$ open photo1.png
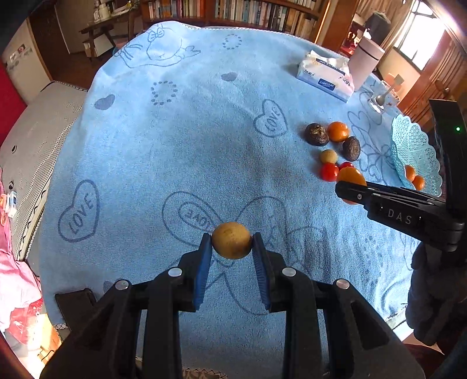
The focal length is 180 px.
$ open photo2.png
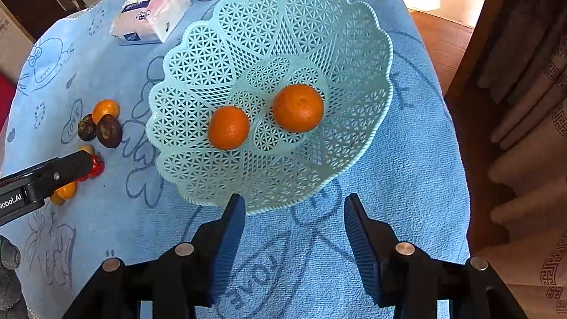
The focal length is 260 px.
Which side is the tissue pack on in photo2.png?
Left.

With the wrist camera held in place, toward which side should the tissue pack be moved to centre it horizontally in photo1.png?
Left.

